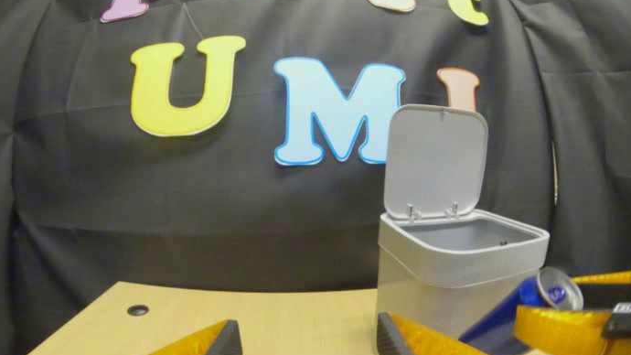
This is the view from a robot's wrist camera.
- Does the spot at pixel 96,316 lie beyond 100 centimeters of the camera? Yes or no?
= No.
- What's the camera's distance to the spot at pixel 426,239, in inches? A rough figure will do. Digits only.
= 19
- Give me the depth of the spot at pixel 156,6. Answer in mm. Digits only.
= 712
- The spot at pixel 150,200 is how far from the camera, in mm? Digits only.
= 721
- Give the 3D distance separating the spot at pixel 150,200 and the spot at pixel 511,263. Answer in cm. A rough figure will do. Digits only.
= 83
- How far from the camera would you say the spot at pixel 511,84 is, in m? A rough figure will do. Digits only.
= 0.94
